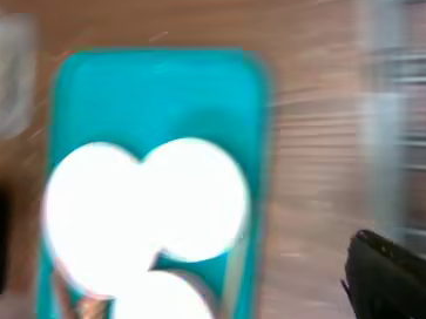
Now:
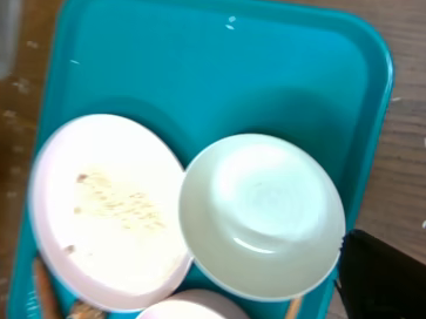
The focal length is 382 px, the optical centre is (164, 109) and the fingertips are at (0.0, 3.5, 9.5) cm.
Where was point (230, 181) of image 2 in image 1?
[173, 170]
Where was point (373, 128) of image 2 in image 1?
[266, 125]
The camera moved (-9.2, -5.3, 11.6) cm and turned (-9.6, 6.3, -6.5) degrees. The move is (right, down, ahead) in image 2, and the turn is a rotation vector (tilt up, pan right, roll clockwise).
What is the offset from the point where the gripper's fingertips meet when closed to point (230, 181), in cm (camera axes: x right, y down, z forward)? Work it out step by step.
Same point in image 1: (173, 170)
Lens distortion: small
With the camera's turn undone = (173, 170) rotated by (9.6, -6.3, 6.5) degrees = (128, 104)
Parallax in x = 128 - 230 = -102 px
Pixels from centre = 128 - 164 = -36 px
Depth = (focal length × move right - pixels from centre × move ahead) / parallax = (382 × (-9.2) - (-36) × 11.6) / (-102) = (-3514.4 - (-417.6)) / (-102) = -3096.8 / (-102) = 30.4 cm
Right of the camera = (x - centre x) × depth / focal length = (230 - 164) × 30.4 / 382 = 5.3 cm
Down from the camera = (y - centre y) × depth / focal length = (181 - 109) × 30.4 / 382 = 5.7 cm
From the fingertips = (right, down, depth) - fingertips = (5.3, 5.7, 30.4) - (0.0, 3.5, 9.5) = (5.3, 2.2, 20.9) cm
Is that point where the fingertips would close? no
